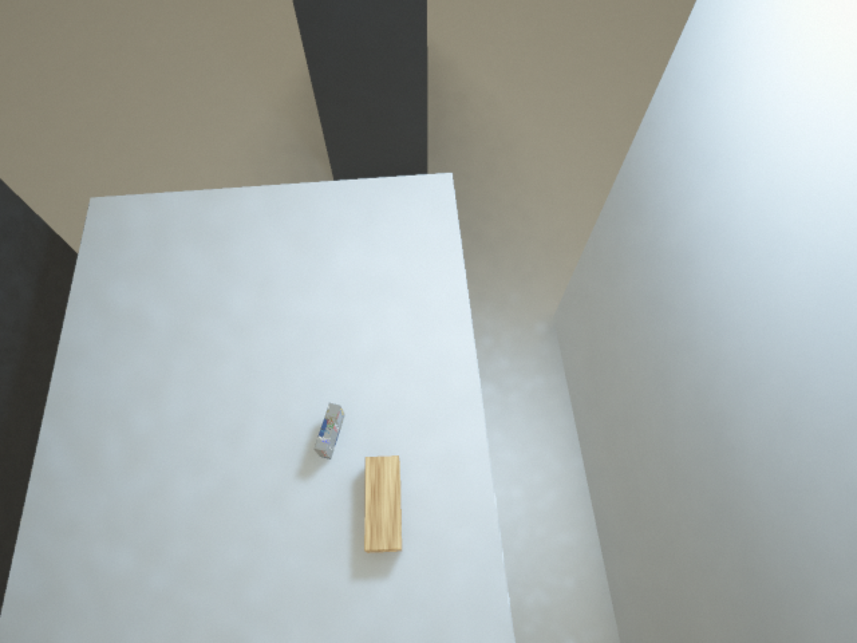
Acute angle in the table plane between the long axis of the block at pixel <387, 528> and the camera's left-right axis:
87 deg
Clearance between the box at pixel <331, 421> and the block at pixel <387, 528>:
48 mm
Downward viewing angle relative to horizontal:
64 deg
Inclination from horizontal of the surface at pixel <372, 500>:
1 deg
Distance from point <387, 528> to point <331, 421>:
149 mm
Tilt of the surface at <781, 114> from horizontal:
90 deg
